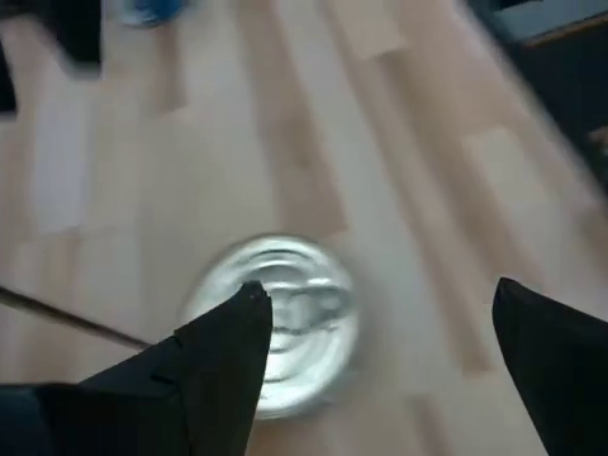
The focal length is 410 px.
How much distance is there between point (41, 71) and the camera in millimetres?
396

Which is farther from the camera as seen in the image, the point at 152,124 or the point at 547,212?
the point at 152,124

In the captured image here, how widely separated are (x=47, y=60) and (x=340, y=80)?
11.17 inches

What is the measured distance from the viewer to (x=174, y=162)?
1.002ft

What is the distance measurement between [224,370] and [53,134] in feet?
1.130

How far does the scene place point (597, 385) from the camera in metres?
0.063

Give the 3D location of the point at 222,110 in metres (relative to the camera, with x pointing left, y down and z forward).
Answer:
(0.061, -0.089, 0.319)

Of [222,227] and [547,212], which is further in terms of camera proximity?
[222,227]

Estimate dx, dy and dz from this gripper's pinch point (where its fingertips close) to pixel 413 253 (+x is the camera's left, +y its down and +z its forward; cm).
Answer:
(-4.2, -0.5, 12.3)

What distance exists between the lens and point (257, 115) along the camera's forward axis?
0.308 m

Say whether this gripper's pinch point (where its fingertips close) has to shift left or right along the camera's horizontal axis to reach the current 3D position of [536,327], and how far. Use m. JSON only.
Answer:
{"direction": "right", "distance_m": 0.027}

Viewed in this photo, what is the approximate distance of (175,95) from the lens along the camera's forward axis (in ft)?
1.114

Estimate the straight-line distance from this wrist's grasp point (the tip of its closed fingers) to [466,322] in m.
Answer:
0.120

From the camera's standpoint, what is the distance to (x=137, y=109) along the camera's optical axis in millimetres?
341

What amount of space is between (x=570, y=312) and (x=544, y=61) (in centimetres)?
26.3

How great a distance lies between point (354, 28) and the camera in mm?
331

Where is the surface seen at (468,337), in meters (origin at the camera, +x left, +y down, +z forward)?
(-0.084, 0.056, 0.202)

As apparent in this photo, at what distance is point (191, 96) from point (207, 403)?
305mm

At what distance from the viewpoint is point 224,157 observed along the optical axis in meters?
0.296

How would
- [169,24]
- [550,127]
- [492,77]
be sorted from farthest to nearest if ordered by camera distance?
[169,24] > [492,77] > [550,127]

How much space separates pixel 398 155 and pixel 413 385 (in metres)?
0.143

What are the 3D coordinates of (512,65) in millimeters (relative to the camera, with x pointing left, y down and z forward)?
(-149, -116, 279)

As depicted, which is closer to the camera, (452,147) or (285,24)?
(452,147)

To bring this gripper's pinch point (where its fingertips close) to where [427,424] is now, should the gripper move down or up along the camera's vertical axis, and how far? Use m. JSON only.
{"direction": "down", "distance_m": 0.074}

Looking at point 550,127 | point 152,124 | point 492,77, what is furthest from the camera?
point 152,124

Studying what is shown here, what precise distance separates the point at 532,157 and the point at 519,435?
0.159 metres

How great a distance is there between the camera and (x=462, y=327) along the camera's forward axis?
0.205m
